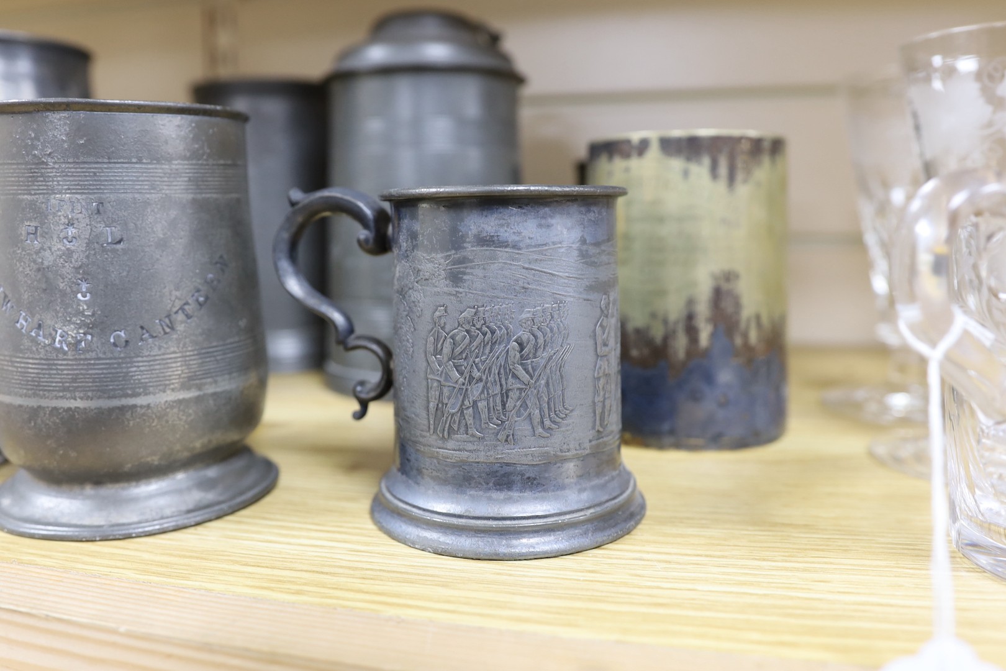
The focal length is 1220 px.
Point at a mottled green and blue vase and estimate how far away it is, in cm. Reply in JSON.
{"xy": [699, 285], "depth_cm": 49.5}
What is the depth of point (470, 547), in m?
0.401
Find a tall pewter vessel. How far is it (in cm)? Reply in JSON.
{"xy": [413, 141], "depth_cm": 56.2}
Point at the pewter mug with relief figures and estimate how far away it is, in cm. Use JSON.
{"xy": [492, 366], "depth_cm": 39.8}
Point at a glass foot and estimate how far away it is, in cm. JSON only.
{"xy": [879, 404], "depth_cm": 56.2}
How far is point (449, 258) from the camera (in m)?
0.401
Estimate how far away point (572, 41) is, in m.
0.671
